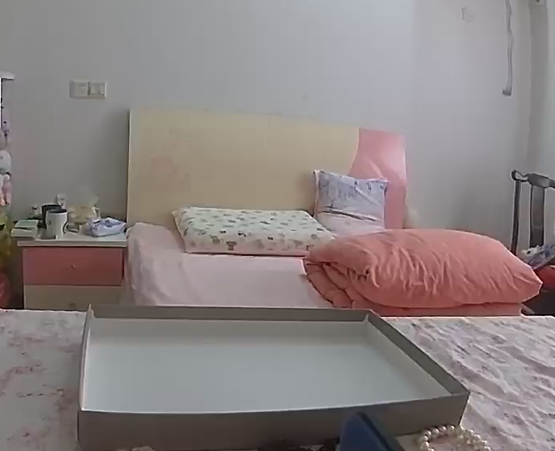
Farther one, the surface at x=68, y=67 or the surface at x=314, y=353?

the surface at x=68, y=67

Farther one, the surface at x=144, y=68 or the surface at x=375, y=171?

the surface at x=375, y=171

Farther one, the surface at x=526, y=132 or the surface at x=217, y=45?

the surface at x=526, y=132

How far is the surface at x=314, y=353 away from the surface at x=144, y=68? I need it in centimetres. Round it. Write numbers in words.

two hundred six centimetres

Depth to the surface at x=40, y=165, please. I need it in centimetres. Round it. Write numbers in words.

two hundred sixteen centimetres

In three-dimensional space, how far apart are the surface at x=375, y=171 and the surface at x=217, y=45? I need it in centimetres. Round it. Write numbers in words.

one hundred four centimetres

